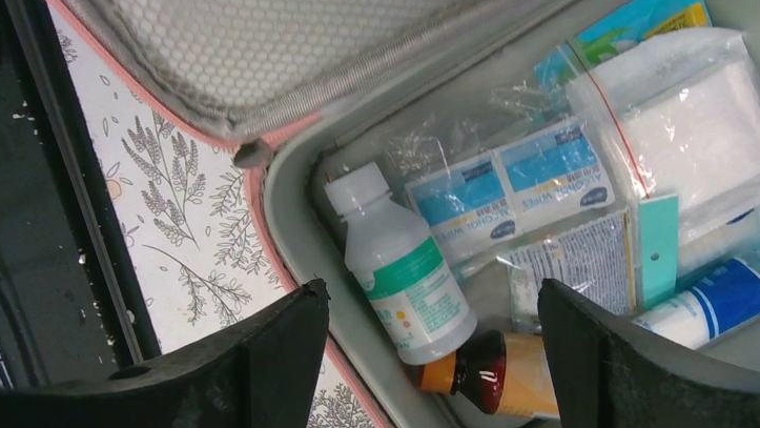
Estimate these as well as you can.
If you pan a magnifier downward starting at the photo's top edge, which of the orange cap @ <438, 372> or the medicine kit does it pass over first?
the medicine kit
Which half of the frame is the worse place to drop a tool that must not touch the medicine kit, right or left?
right
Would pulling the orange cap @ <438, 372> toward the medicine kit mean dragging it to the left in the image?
no
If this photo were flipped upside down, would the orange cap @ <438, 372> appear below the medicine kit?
no
